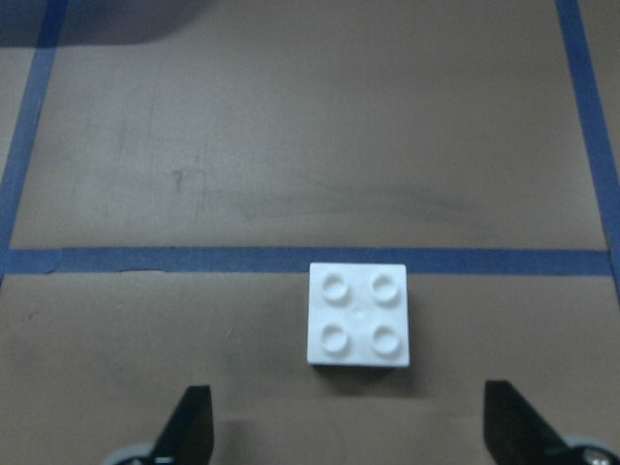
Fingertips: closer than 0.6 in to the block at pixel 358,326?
nope
